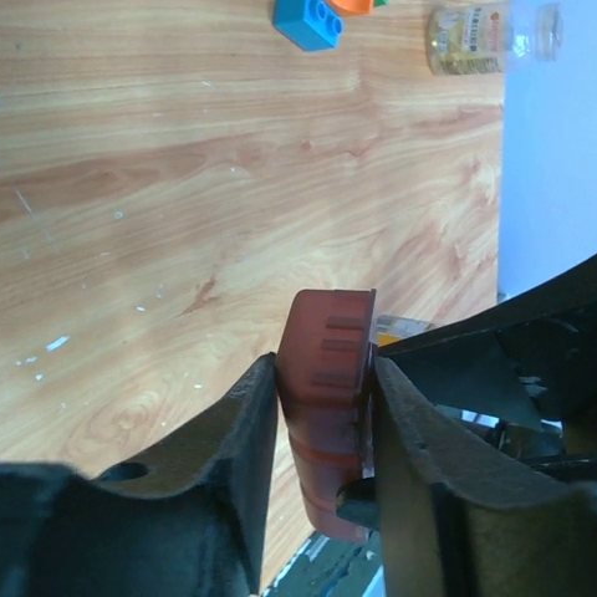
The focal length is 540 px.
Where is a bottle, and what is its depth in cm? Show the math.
Location: (485, 37)
Edge pixels: (427, 42), (561, 33)
Span in pixels = sqrt((561 - 427)**2 + (42 - 33)**2) = 134 px
Physical span ~ 9.9 cm
Distance = focal length * physical span / span in pixels = 540 * 9.9 / 134 = 39.9 cm
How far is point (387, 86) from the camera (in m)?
0.383
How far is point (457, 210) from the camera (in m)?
0.541
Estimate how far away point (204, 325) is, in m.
0.260
